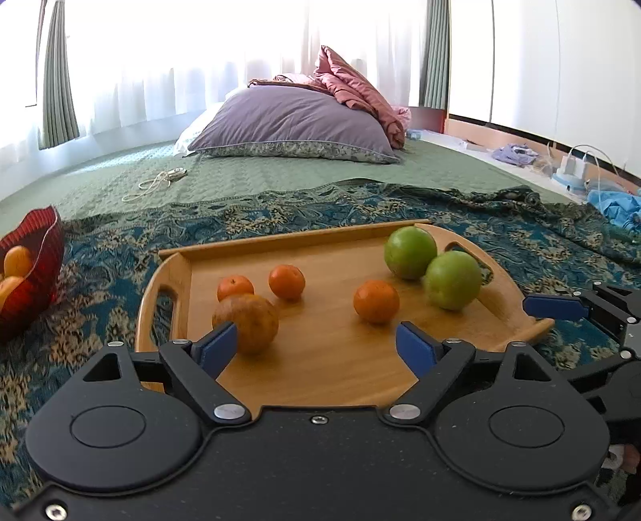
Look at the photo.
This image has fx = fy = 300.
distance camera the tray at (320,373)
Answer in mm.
Measured from the camera, the tray at (320,373) is 213 mm away.
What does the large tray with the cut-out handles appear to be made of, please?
It appears to be made of light-coloured wood.
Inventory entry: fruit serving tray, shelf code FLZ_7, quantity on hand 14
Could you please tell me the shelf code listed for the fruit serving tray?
The shelf code is FLZ_7.
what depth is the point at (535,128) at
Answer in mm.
From the viewpoint of this photo, the point at (535,128) is 971 mm away.
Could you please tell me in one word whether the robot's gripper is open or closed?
Open
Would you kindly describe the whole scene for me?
A black gripper with blue pads is in front of a tray of fruit resting on a dark patterned cloth in a bright room. Behind it are a purple-grey pillow and a pink quilted item on a pale green surface, with sheer curtains covering the windows. A red bowl with more orange fruit sits at the left edge.
